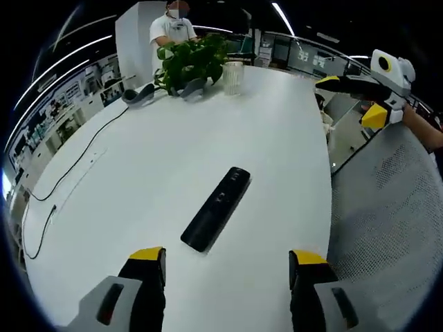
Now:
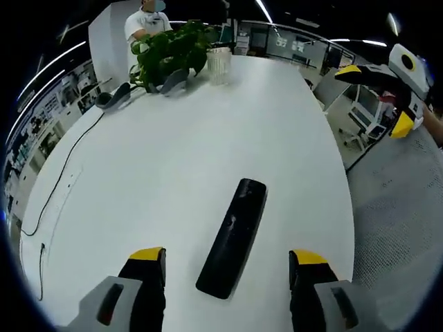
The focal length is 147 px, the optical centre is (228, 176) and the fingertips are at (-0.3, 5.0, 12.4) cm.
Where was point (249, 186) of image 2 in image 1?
[236, 172]
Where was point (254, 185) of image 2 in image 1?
[240, 172]
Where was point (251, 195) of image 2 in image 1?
[236, 178]
